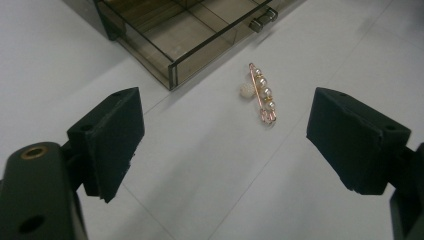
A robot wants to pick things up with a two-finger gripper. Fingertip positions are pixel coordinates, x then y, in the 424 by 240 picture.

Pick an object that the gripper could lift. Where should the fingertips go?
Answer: [[220, 102], [283, 80]]

